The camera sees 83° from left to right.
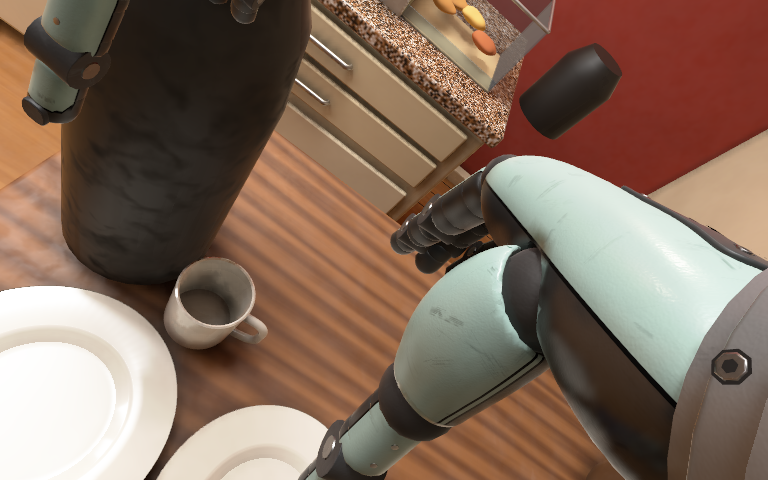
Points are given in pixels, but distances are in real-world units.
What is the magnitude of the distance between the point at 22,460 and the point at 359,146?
1.108m

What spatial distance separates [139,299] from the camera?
54.5 centimetres

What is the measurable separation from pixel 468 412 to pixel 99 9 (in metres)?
0.155

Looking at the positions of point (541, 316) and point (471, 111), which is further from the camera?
point (471, 111)

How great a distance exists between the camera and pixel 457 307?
0.302 ft

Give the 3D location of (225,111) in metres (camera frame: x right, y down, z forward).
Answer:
(-0.121, -0.098, 0.330)

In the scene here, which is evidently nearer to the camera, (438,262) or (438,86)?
(438,262)

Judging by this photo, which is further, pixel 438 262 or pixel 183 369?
pixel 183 369

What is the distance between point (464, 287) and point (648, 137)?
7.938 ft

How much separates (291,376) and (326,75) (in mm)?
904

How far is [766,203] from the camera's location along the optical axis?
1691 millimetres

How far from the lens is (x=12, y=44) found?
4.993 ft

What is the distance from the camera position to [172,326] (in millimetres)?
518

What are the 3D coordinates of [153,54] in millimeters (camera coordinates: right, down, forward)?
(-152, -122, 285)

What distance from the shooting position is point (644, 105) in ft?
6.564

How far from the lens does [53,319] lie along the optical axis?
47.5cm

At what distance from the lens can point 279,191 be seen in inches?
29.25

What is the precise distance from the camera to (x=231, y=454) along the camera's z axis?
508 mm

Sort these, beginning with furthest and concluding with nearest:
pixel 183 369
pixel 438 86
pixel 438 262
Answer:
1. pixel 438 86
2. pixel 183 369
3. pixel 438 262

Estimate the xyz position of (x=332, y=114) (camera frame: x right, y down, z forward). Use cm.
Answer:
(-15.4, -37.5, 129.3)

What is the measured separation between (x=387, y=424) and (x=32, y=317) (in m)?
0.519

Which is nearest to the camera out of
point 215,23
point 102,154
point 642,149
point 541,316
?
point 541,316

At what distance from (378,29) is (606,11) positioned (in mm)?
1257
